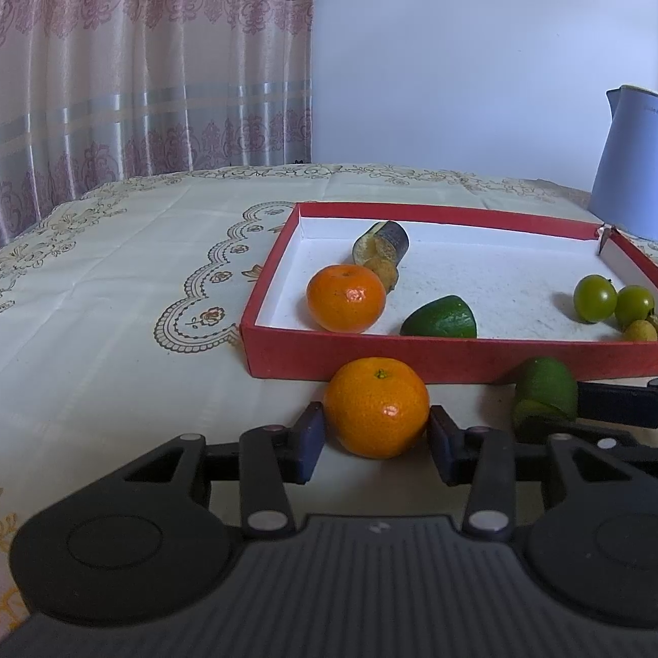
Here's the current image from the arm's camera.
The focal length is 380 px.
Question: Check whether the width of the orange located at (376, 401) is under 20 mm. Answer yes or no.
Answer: No.

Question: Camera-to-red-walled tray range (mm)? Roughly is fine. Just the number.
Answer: 320

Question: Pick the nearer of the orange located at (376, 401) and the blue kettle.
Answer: orange

